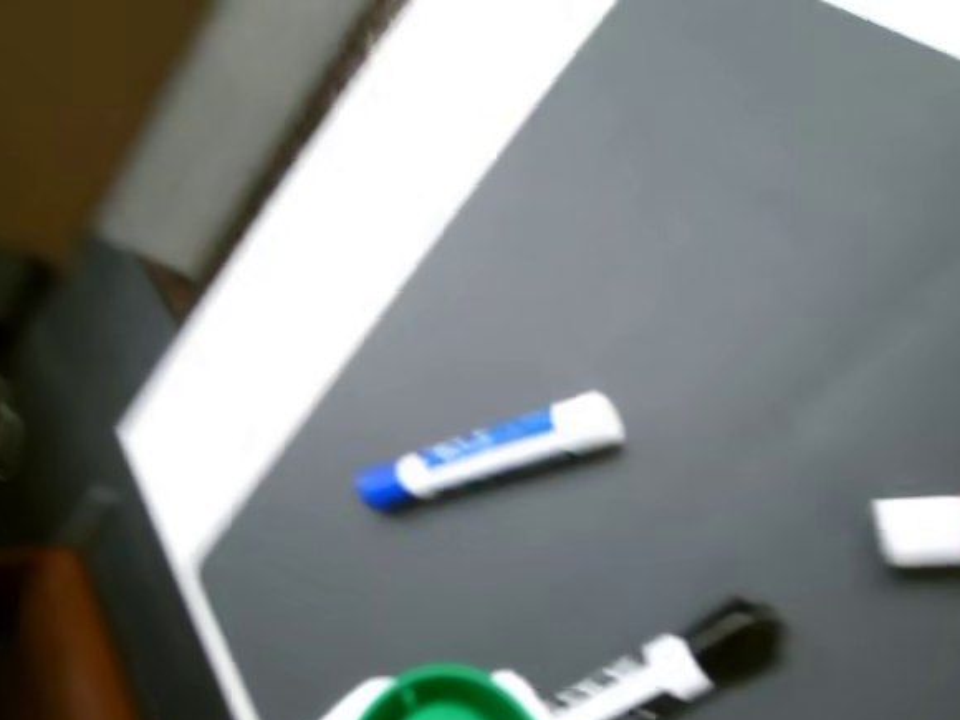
<question>open gripper how much for the blue marker located at (487, 452)? Report lengths in mm. Just the number.</question>
<answer>21</answer>
<question>I'd like the distance from the camera to the mat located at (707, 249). Report lengths in mm. Just the number.</question>
<answer>214</answer>
<question>How far apart, point to point, are the blue marker located at (487, 452) and the mat? Report lengths in mm. Just the number.</question>
<answer>114</answer>
